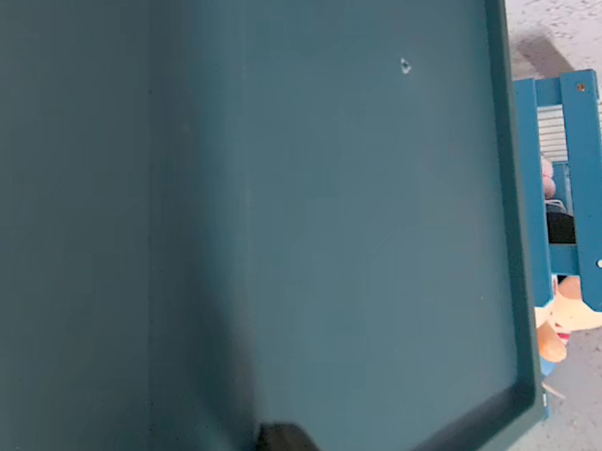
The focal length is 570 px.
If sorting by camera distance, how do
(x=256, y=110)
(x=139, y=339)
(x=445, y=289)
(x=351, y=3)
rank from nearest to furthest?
(x=139, y=339) → (x=256, y=110) → (x=351, y=3) → (x=445, y=289)

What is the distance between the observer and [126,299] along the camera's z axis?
9.1cm

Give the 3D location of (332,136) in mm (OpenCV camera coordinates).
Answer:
(6, -20, 139)

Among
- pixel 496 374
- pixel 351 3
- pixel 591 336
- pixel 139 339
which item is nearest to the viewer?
pixel 139 339

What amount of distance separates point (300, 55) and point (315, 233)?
37 mm

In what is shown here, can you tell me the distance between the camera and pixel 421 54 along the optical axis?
18.6 cm

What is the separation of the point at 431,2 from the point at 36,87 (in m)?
0.134

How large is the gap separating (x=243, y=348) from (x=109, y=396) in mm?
23

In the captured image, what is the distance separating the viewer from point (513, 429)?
0.208 metres

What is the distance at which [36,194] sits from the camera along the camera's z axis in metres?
0.107

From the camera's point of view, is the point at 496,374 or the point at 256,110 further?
the point at 496,374

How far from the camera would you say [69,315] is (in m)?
0.099

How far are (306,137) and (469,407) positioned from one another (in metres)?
0.103

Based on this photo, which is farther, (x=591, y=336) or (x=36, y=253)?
(x=591, y=336)

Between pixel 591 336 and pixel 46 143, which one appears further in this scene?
pixel 591 336

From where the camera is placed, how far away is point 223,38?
9.6 centimetres

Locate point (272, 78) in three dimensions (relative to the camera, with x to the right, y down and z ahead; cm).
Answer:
(-0.6, -2.9, 11.9)

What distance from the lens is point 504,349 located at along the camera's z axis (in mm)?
225

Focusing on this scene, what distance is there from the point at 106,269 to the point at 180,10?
0.043 meters

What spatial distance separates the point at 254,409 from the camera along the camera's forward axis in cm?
9.8

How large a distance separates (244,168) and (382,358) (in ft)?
0.239

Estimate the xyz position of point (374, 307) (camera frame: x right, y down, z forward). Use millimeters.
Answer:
(15, 17, 152)

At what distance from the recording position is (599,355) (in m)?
0.839
